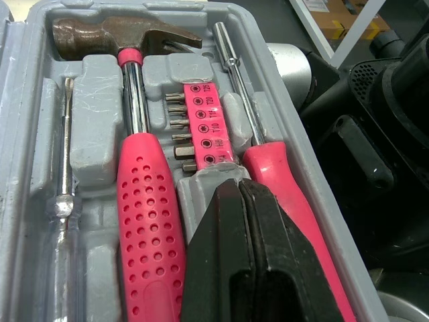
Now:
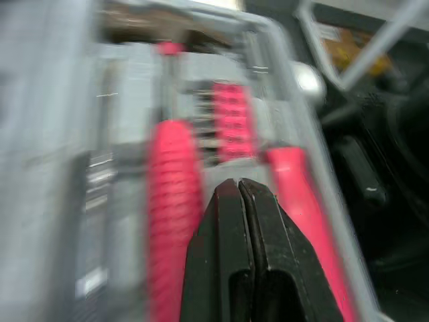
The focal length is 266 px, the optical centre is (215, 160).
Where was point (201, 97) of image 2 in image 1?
[170, 102]
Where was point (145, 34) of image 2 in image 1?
[102, 44]
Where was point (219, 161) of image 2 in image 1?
[196, 169]
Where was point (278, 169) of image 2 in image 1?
[260, 169]
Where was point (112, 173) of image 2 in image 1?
[77, 201]
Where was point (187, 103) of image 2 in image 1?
[155, 111]
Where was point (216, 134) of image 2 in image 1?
[190, 140]
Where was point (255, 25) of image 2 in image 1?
[225, 14]
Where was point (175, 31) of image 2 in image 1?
[134, 35]
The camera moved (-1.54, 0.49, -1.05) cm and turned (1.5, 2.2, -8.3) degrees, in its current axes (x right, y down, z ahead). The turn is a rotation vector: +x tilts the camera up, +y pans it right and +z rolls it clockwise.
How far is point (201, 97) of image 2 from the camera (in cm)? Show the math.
Match in image 1: (170, 102)
Lens distortion: small
Without the rotation = (170, 102) rotated by (-1.5, -2.2, 8.3) degrees = (168, 102)
Parallax in x = 168 - 201 = -33 px
Pixels from centre = 168 - 215 = -47 px
Depth = (focal length * move right - pixels from centre * move ahead) / parallax = (266 * (-1.54) - (-47) * (-1.05)) / (-33) = (-409.64 - 49.35) / (-33) = -458.99 / (-33) = 13.9 cm
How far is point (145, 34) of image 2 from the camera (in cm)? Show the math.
Match in image 1: (102, 44)
Lens distortion: small
Without the rotation = (102, 44) rotated by (-1.5, -2.2, 8.3) degrees = (109, 35)
Parallax in x = 109 - 145 = -36 px
Pixels from centre = 109 - 215 = -106 px
Depth = (focal length * move right - pixels from centre * move ahead) / parallax = (266 * (-1.54) - (-106) * (-1.05)) / (-36) = (-409.64 - 111.3) / (-36) = -520.94 / (-36) = 14.5 cm
